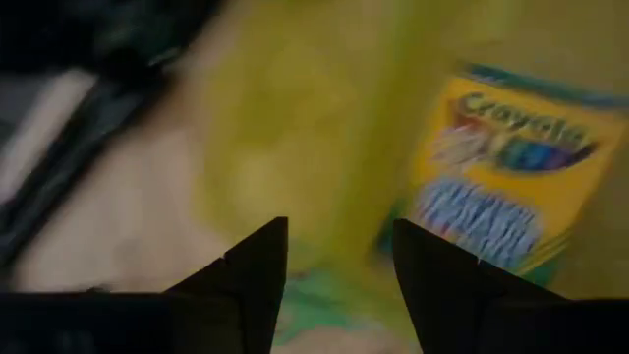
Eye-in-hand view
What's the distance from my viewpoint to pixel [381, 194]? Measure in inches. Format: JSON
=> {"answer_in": 7.7}
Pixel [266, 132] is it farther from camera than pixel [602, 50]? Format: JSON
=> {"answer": true}
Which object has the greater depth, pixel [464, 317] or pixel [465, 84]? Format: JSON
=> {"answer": "pixel [465, 84]"}
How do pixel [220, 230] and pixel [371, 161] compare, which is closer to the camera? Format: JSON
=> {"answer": "pixel [371, 161]"}
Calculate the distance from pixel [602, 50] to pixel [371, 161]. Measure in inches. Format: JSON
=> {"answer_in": 4.9}
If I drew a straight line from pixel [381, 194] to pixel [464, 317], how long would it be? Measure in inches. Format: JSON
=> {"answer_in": 5.2}
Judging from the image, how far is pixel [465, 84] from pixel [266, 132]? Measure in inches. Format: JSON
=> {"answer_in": 5.7}
